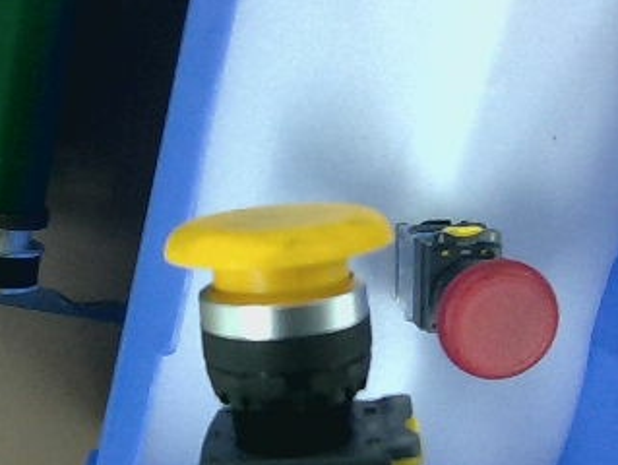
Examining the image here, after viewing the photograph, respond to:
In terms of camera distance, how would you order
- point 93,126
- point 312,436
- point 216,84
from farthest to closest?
point 93,126 > point 216,84 > point 312,436

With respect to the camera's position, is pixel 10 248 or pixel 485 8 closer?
pixel 10 248

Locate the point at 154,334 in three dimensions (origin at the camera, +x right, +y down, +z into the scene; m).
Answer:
(-0.042, 0.027, 0.240)

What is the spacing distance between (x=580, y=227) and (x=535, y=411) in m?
0.078

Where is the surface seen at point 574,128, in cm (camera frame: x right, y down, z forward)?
(10.2, -4.0, 35.7)

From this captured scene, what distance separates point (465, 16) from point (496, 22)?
0.48 inches

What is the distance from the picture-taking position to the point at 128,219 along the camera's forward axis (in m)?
0.371

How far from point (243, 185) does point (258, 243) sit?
195mm

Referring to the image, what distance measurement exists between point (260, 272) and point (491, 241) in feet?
0.592

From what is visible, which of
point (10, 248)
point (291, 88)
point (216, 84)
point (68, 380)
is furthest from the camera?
point (68, 380)

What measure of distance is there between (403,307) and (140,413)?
0.135 m

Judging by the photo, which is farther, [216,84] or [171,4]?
[171,4]

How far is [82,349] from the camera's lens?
0.381 meters

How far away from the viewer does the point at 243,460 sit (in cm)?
15.1

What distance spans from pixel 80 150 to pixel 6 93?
0.251ft

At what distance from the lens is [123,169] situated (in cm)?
36.6

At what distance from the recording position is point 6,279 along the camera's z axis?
0.300 m

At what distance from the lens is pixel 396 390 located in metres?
0.371

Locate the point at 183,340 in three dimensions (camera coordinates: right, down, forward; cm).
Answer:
(-5.0, 4.2, 35.3)

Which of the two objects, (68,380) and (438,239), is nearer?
(438,239)

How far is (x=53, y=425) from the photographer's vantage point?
38.6 centimetres

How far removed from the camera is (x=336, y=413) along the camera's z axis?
0.507ft

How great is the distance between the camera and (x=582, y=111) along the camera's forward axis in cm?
35.6
